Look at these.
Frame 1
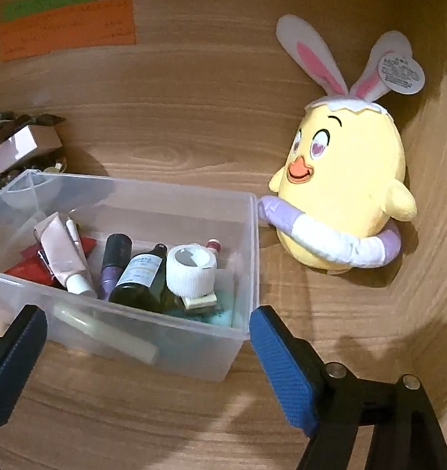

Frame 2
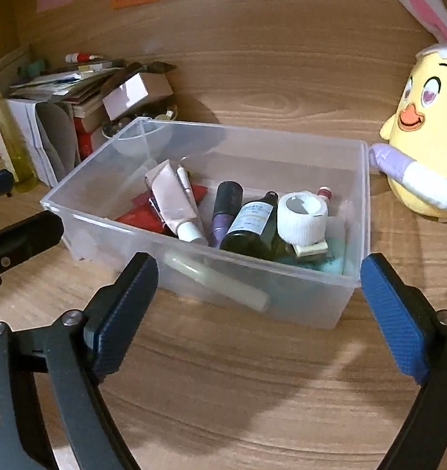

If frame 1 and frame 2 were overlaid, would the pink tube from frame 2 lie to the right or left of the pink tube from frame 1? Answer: Right.
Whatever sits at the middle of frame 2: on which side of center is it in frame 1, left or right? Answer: Left.
